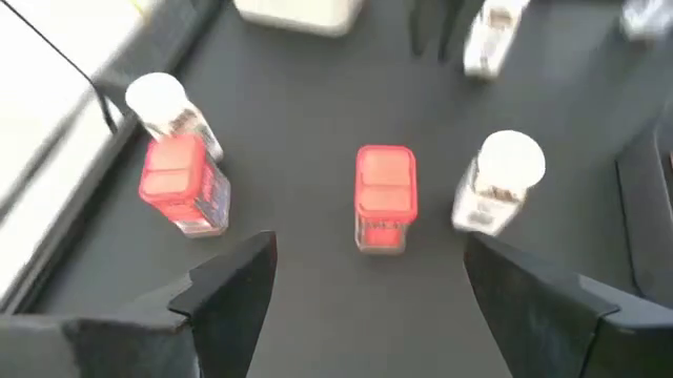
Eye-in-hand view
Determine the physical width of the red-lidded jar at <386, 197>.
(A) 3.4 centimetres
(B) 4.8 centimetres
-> B
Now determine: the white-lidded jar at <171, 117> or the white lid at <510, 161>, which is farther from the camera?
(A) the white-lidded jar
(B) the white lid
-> A
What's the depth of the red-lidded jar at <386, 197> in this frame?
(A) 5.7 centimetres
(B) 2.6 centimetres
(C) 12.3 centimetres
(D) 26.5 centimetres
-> D
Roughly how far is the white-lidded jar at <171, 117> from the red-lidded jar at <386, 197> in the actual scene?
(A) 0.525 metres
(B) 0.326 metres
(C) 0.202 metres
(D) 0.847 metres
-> C
